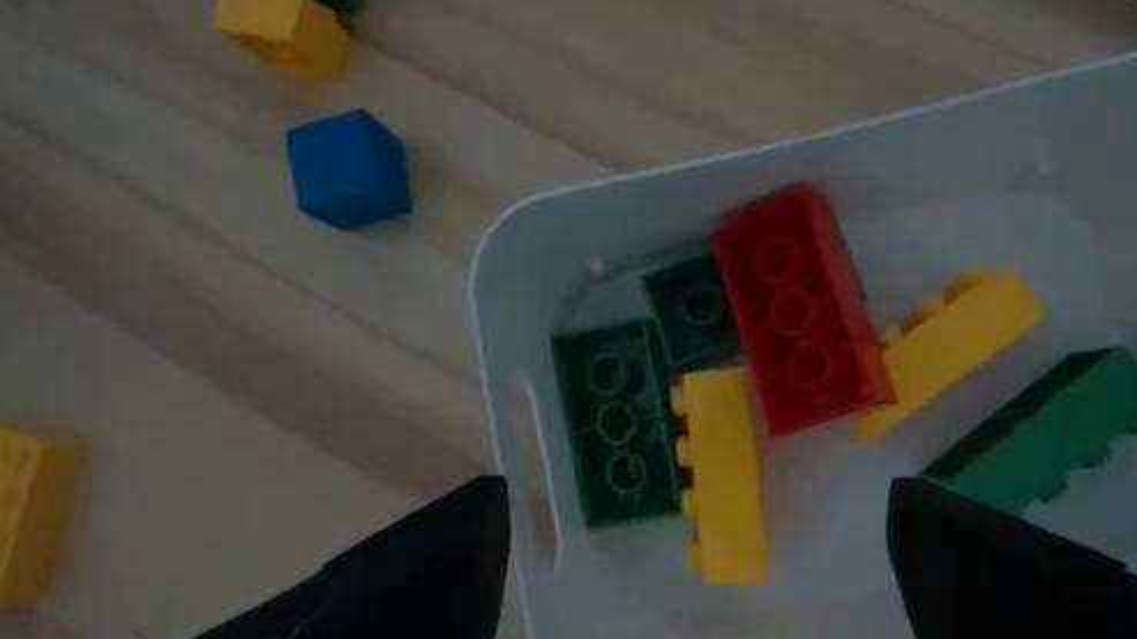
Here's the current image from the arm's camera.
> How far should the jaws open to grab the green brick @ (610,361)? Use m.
Roughly 0.033 m
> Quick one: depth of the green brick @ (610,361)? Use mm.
Roughly 244 mm
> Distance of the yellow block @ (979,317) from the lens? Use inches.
Roughly 8.6 in
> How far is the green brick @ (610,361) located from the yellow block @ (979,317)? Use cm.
Roughly 11.2 cm
